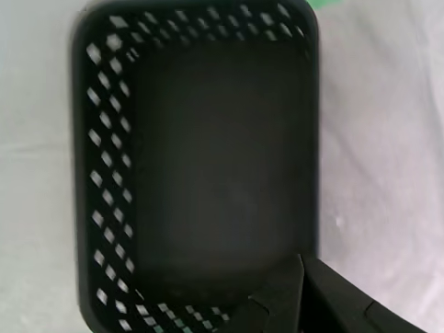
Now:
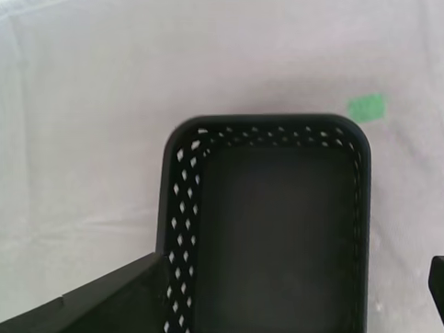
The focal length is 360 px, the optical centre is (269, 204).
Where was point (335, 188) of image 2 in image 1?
[286, 89]
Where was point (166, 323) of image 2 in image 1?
[98, 252]
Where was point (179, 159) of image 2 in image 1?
[95, 61]
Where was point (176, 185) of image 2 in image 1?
[91, 90]
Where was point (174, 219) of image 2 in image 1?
[93, 132]
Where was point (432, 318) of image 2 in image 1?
[396, 230]
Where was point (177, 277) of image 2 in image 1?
[109, 202]
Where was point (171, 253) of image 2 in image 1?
[94, 173]
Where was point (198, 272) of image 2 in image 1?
[137, 198]
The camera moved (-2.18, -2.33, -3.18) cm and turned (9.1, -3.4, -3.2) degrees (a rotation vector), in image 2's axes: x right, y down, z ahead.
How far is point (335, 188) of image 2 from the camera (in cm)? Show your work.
Same point in image 1: (286, 89)
Lens distortion: small
Corrected for the turn = (286, 89) rotated by (-9.1, 3.4, 3.2) degrees = (311, 151)
Parallax in y = 151 - 188 = -37 px
Pixels from centre = 151 - 204 = -53 px
Depth = (focal length * move down - pixels from centre * move ahead) / parallax = (360 * (-2.33) - (-53) * (-3.18)) / (-37) = (-838.8 - 168.54) / (-37) = -1007.34 / (-37) = 27.2 cm
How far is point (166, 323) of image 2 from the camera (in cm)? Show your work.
Same point in image 1: (98, 252)
Lens distortion: small
Corrected for the turn = (98, 252) rotated by (-9.1, 3.4, 3.2) degrees = (115, 301)
Parallax in x = 115 - 166 = -51 px
Pixels from centre = 115 - 269 = -154 px
Depth = (focal length * move right - pixels from centre * move ahead) / parallax = (360 * (-2.18) - (-154) * (-3.18)) / (-51) = (-784.8 - 489.72) / (-51) = -1274.52 / (-51) = 25.0 cm
